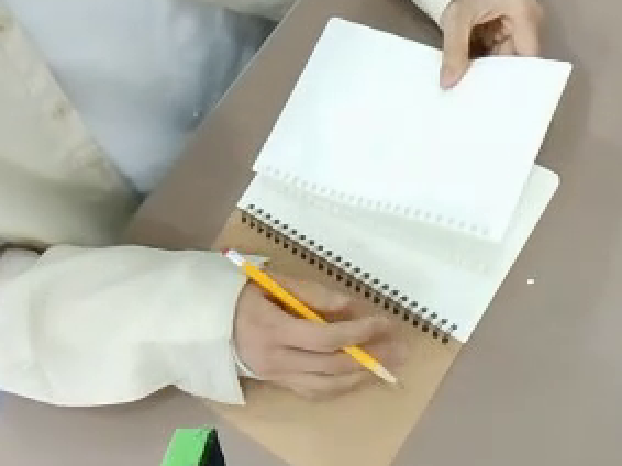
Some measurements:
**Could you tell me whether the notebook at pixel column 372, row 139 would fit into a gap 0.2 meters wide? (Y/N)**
Y

